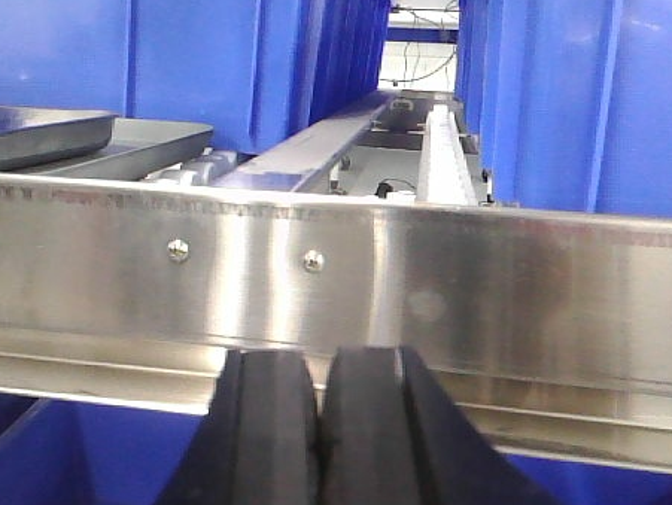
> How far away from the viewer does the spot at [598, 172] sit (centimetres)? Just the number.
29.7
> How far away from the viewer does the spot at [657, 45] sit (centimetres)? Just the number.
28.5
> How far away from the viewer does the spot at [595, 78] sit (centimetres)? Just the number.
29.4
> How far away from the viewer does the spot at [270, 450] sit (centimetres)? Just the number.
8.8
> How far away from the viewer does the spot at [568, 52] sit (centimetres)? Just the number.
29.8
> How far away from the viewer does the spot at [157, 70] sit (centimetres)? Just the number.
54.4
